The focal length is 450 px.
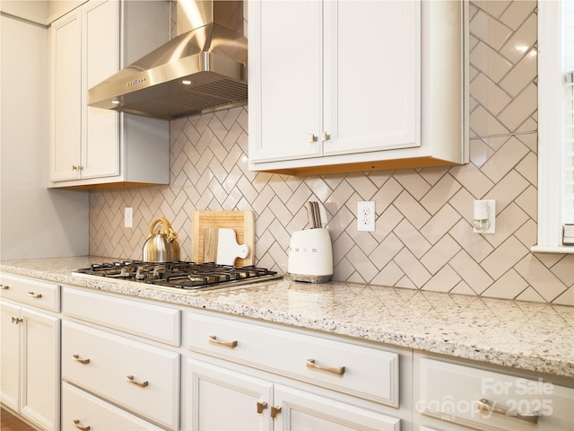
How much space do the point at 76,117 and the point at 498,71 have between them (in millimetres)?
2486

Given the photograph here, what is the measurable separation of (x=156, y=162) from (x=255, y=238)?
0.88 m

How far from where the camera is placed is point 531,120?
1.54 m

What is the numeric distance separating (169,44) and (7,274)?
1.64 meters

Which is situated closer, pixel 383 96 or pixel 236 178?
pixel 383 96

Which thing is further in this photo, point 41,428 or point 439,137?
point 41,428

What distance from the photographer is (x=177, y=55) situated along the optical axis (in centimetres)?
211

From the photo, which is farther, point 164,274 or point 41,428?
point 41,428

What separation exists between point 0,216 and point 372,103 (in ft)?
8.59

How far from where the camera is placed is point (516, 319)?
4.17ft

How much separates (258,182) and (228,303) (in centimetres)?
94

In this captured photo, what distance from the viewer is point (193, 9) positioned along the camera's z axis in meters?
2.48

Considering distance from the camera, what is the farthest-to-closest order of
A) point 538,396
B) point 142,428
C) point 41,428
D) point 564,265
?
point 41,428 > point 142,428 > point 564,265 > point 538,396

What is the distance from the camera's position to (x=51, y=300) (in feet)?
7.52

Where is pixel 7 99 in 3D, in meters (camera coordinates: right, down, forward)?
(-1.84, -0.77, 2.98)

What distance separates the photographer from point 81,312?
6.93 ft

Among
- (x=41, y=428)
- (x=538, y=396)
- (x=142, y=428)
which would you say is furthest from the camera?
(x=41, y=428)

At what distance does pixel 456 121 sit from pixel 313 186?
2.35 feet

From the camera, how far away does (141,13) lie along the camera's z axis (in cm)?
268

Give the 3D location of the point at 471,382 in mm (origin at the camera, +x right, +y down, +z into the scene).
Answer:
(419, 378, 1026)

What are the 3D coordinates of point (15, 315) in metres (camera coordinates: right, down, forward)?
(-1.55, 0.57, 2.58)

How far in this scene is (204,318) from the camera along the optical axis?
159 cm

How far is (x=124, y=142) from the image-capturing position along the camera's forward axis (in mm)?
2613
